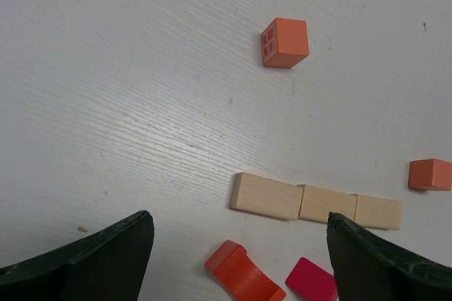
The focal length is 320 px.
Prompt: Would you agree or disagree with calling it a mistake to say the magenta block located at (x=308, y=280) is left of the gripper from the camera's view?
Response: agree

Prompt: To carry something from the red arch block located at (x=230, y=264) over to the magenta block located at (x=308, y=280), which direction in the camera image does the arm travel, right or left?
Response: right

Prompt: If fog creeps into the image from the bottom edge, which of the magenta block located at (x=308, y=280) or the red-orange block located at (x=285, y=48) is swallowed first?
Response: the magenta block

